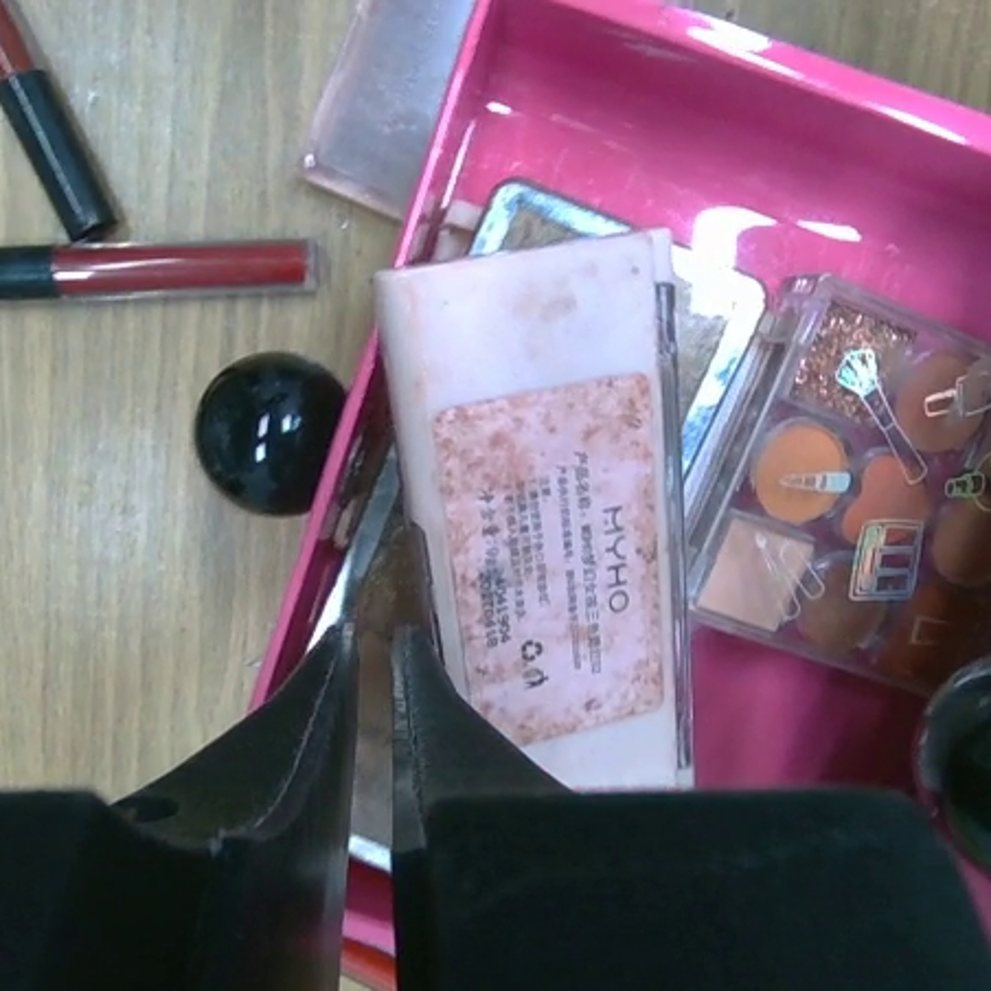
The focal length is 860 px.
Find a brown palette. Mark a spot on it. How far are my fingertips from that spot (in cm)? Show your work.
Where the fingertips would meet: pixel (374, 645), depth: about 14.9 cm
Brown palette: pixel (878, 527), depth: about 16.1 cm
Forward = object depth - fingertip depth = 16.1 - 14.9 = 1.2 cm
Right of the fingertips: about 9.4 cm
Down from the fingertips: about -2.0 cm
Total distance = sqrt(forward^2 + right^2 + down^2) = sqrt(1.2^2 + 9.4^2 + (-2.0)^2) = 9.7 cm
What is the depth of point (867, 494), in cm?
15.9
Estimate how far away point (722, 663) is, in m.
0.179
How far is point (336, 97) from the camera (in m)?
0.218
